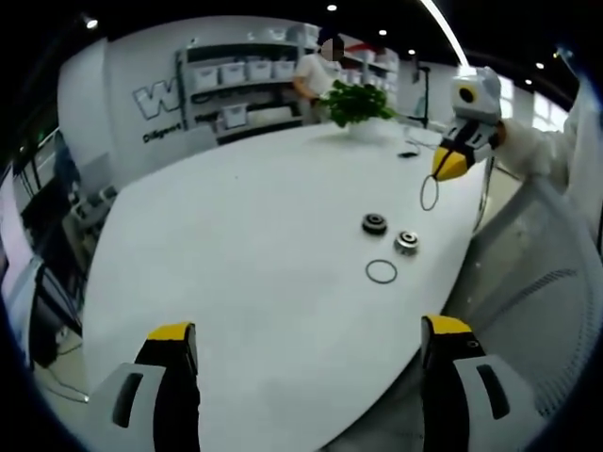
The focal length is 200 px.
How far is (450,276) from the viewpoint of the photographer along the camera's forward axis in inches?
9.31

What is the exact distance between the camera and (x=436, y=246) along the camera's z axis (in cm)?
28.9

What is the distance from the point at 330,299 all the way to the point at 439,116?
17.590 ft

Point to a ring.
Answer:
(428, 193)

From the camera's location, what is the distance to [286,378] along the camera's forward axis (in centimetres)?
15.7

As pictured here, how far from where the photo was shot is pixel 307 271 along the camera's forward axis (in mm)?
268

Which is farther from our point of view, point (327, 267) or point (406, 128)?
point (406, 128)

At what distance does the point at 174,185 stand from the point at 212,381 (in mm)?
655

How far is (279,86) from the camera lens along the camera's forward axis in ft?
7.713

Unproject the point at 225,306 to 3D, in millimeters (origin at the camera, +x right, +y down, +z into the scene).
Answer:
(-101, 95, 225)

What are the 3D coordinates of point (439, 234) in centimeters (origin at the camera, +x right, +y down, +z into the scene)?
(24.8, 0.6, 31.3)

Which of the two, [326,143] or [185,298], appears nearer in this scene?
[185,298]

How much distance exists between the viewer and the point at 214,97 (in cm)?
195.4

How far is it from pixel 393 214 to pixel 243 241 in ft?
0.937

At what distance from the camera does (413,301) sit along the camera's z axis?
0.215 meters

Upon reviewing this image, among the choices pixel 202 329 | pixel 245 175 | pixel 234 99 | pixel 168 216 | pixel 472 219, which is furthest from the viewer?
pixel 234 99

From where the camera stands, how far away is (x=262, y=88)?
2.253 meters

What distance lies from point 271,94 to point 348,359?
10.131 feet
